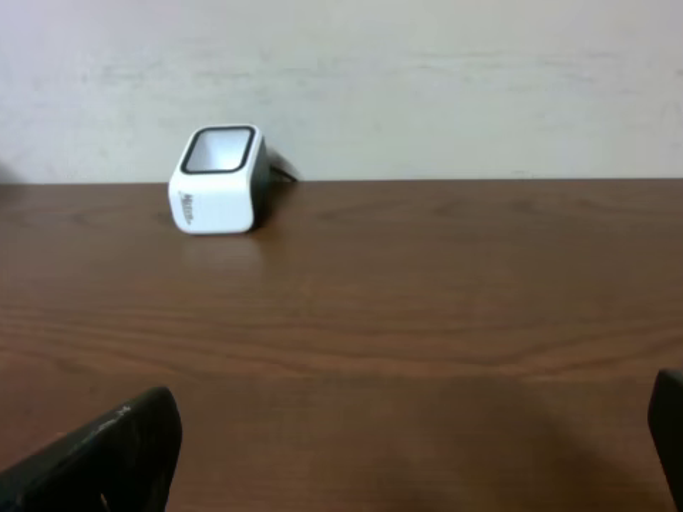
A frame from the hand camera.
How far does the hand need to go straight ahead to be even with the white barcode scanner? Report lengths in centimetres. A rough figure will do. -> roughly 39 cm
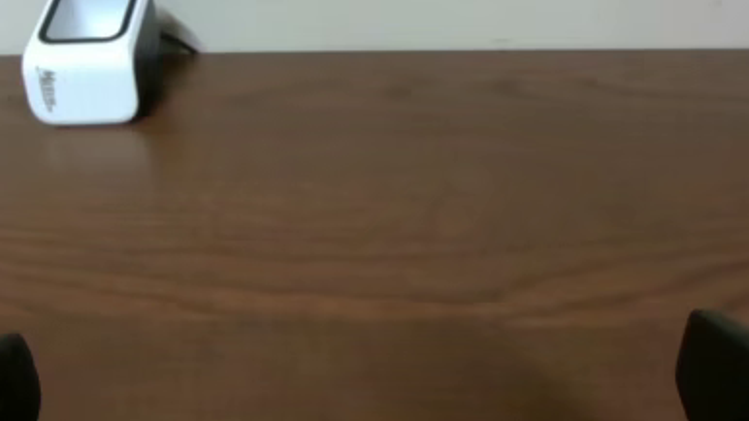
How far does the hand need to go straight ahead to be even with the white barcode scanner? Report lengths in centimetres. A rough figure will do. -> roughly 39 cm
